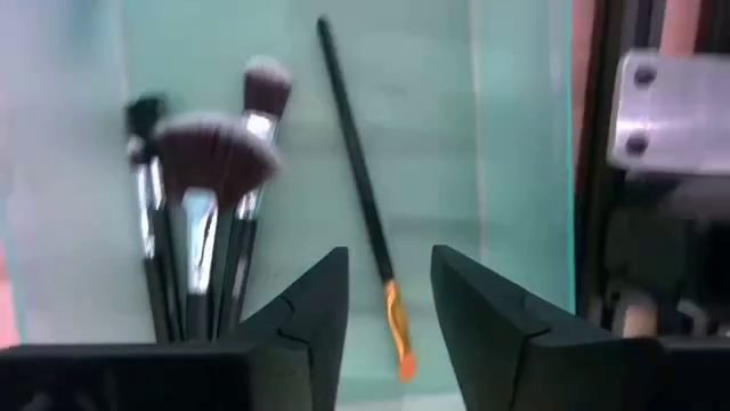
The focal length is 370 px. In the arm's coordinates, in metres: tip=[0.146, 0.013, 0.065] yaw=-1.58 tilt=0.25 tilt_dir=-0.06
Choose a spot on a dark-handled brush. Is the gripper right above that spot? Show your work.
Dark-handled brush: at (394, 304)
Where the gripper would land: (382, 224)
Error right in the image ≈ 0.006 m
Error up in the image ≈ -0.041 m
Image right, in the arm's axes = (cos(yaw), sin(yaw)) = (cos(-1.58), sin(-1.58)) = (-0.009, -1.000)
Image up, in the arm's axes = (-sin(yaw), cos(yaw)) = (1.000, -0.009)
Move = error right × image right + error up × image up = 0.006 × (-0.009, -1.000) + (-0.041) × (1.000, -0.009) = (-0.041, -0.006) m
Target = tip + move = (0.146, 0.013) + (-0.041, -0.006) = (0.105, 0.007) m
Distance to move = √((-0.041)² + (-0.006)²) = 0.041 m
Lined up (within 0.02 m)? 0.041 ≥ 0.02, so no
